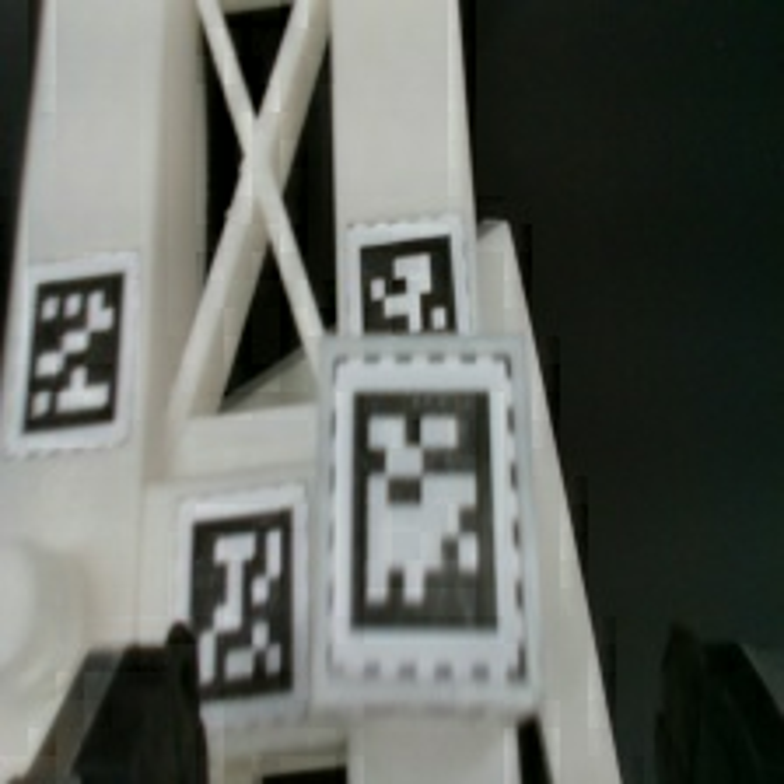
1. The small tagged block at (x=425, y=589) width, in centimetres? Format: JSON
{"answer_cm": 2.7}
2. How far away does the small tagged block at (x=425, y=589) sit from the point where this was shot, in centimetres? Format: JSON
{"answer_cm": 6.8}
